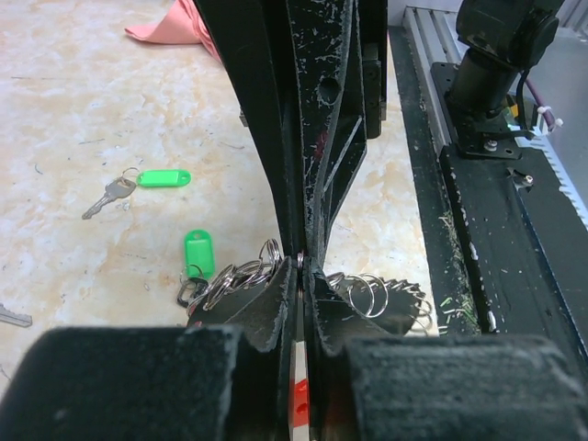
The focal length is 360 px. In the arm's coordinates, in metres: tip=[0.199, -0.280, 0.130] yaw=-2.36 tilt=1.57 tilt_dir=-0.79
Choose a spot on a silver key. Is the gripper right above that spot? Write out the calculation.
Silver key: pixel (121, 187)
Going straight down, the gripper lands at: (298, 365)
Offset right in the image ~ -0.163 m
Offset up in the image ~ 0.152 m
Image right, in the arm's axes = (cos(yaw), sin(yaw)) = (cos(-2.36), sin(-2.36)) = (-0.710, -0.704)
Image up, in the arm's axes = (-sin(yaw), cos(yaw)) = (0.704, -0.710)
Move = offset right * image right + offset up * image up = -0.163 * (-0.710, -0.704) + 0.152 * (0.704, -0.710) = (0.223, 0.007) m
Goal = tip + move = (0.199, -0.280) + (0.223, 0.007) = (0.422, -0.273) m
Length of the move = sqrt(0.223**2 + 0.007**2) = 0.223 m
Lined up (within 0.02 m)? 0.223 >= 0.02, so no
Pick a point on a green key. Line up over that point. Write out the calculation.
Green key: pixel (152, 178)
Going straight down, the gripper lands at: (298, 365)
Offset right in the image ~ -0.137 m
Offset up in the image ~ 0.161 m
Image right, in the arm's axes = (cos(yaw), sin(yaw)) = (cos(-2.36), sin(-2.36)) = (-0.710, -0.704)
Image up, in the arm's axes = (-sin(yaw), cos(yaw)) = (0.704, -0.710)
Move = offset right * image right + offset up * image up = -0.137 * (-0.710, -0.704) + 0.161 * (0.704, -0.710) = (0.211, -0.018) m
Goal = tip + move = (0.199, -0.280) + (0.211, -0.018) = (0.410, -0.298) m
Length of the move = sqrt(0.211**2 + (-0.018)**2) = 0.212 m
Lined up to begin with (within 0.02 m)? 0.212 >= 0.02, so no
